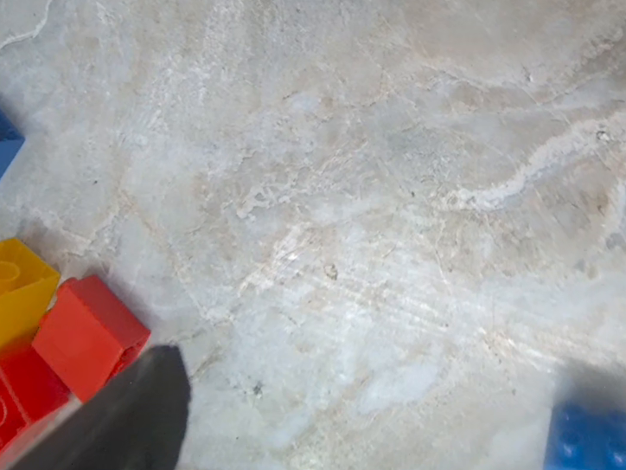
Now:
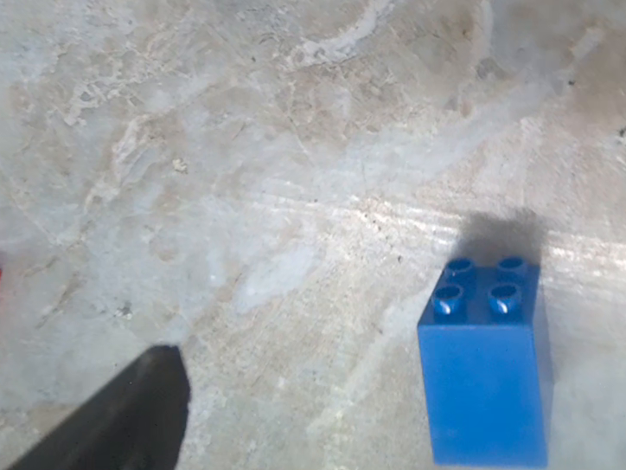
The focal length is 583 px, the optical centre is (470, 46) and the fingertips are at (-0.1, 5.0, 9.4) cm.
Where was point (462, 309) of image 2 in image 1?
[582, 456]
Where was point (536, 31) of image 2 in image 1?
out of view
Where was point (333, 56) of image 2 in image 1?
[482, 205]
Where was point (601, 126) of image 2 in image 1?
out of view
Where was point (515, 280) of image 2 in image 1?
out of view
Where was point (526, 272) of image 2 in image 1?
out of view
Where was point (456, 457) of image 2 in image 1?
out of view
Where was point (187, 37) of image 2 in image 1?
[358, 165]
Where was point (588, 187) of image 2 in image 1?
out of view
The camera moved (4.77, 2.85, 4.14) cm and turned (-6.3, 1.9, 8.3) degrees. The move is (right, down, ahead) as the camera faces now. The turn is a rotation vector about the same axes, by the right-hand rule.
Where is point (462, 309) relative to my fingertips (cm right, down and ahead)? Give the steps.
In image 1: (582, 456)
Lens distortion: small
Without the rotation = (582, 456) rotated by (6.3, -1.9, -8.3) degrees = (605, 347)
Parallax in x = 605 - 462 = 143 px
Pixels from centre = 605 - 470 = 135 px
Depth = (focal length * move right - pixels from centre * move ahead) / parallax = (583 * 4.77 - 135 * 4.14) / 143 = (2780.91 - 558.9) / 143 = 2222.01 / 143 = 15.5 cm
Right of the camera: about -0.2 cm
Down from the camera: about 6.6 cm
Offset = (right, down, depth) - fingertips = (-0.2, 6.6, 15.5) - (-0.1, 5.0, 9.4) = (-0.1, 1.6, 6.1) cm
Between the fingers? no
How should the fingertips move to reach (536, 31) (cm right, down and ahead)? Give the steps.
In image 1: out of view, so can't triangulate
Depth by eye: about 17.3 cm
Right of the camera = (x - centre x) * depth / focal length = (536 - 470) * 17.3 / 583 = 2.0 cm
Down from the camera = (y - centre y) * depth / focal length = (31 - 46) * 17.3 / 583 = -0.4 cm
Offset = (right, down, depth) - fingertips = (2.0, -0.4, 17.3) - (-0.1, 5.0, 9.4) = (2.1, -5.4, 7.9) cm
Between the fingers? no
